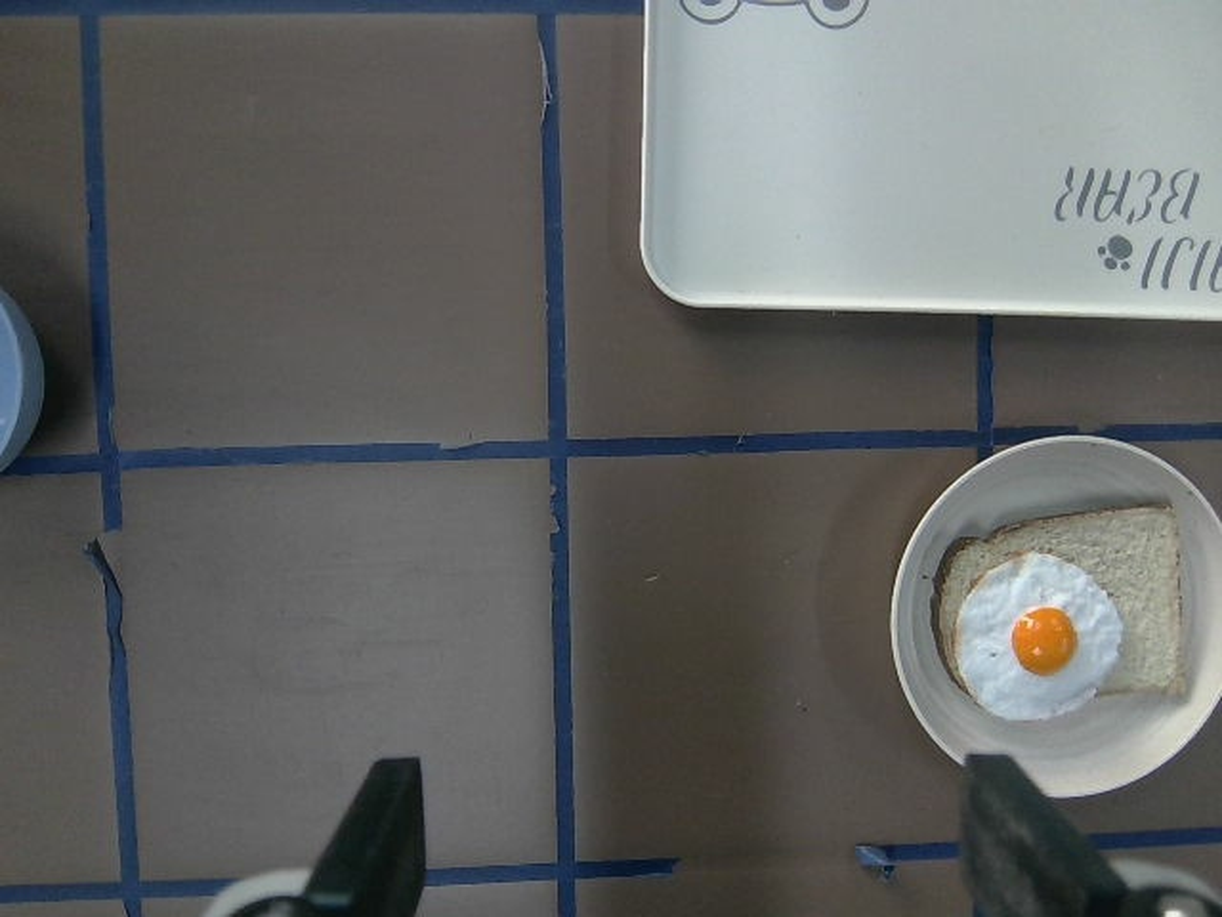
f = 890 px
I'm curious how wide the fried egg near [1037, 629] is.
A: 0.09 m B: 0.17 m C: 0.31 m
A
